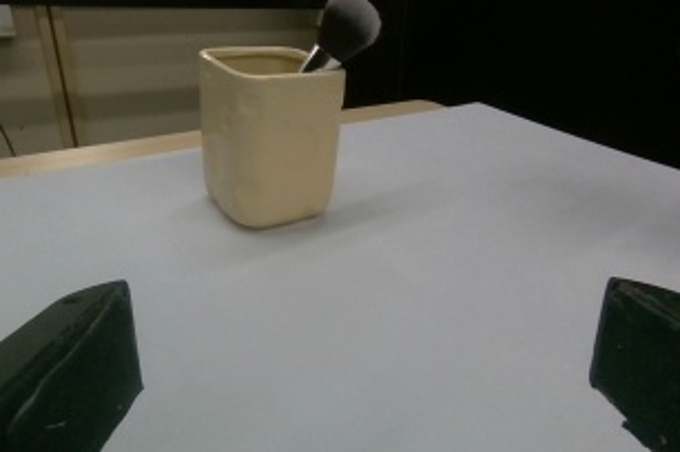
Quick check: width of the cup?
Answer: about 0.095 meters
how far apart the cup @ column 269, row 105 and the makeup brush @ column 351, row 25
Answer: about 0.072 meters
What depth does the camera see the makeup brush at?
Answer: about 0.297 meters
